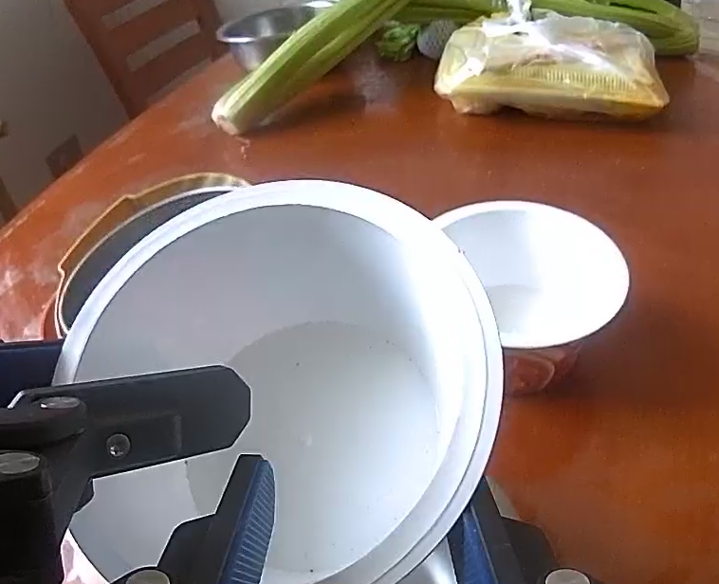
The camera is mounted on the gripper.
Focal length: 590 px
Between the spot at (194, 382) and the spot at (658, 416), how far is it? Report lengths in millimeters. Approx. 229 millimeters
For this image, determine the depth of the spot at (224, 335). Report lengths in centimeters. Approx. 16.7 centimeters
